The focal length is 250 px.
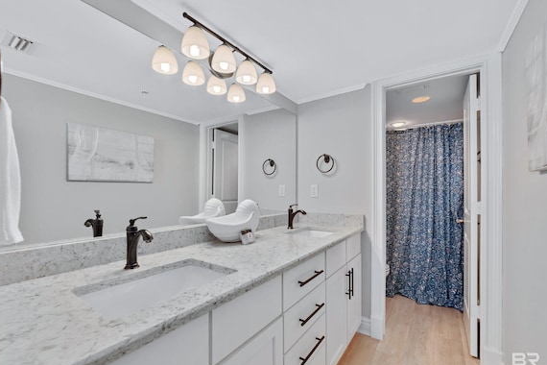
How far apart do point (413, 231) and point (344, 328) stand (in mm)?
1784

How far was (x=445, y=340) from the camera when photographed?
2.07 meters

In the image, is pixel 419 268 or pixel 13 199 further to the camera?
pixel 419 268

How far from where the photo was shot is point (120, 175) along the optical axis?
1138 mm

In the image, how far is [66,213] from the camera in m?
0.98

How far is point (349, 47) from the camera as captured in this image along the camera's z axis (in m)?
1.66

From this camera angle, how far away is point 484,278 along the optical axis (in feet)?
5.56

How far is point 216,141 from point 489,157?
179 cm

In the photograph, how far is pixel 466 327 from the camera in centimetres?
210

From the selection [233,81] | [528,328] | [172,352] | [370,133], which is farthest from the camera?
[370,133]

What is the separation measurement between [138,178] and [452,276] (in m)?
3.19

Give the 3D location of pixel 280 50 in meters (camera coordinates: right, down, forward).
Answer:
(0.04, -0.86, 1.68)

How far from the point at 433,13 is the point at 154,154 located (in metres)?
1.61

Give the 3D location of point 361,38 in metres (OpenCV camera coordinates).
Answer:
(0.53, -0.87, 1.57)

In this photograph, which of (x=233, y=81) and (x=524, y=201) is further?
(x=233, y=81)

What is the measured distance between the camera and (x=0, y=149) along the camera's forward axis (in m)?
0.65

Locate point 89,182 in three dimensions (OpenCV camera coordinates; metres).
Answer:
(-0.76, 0.00, 1.03)

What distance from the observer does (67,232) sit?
38.6 inches

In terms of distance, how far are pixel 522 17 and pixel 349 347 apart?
2312 millimetres

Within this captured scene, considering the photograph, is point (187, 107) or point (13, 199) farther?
point (187, 107)

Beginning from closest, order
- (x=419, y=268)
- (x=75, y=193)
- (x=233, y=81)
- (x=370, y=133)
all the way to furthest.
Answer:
(x=75, y=193) < (x=233, y=81) < (x=370, y=133) < (x=419, y=268)

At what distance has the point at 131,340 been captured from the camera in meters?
0.52

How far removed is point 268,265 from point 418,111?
8.45 ft
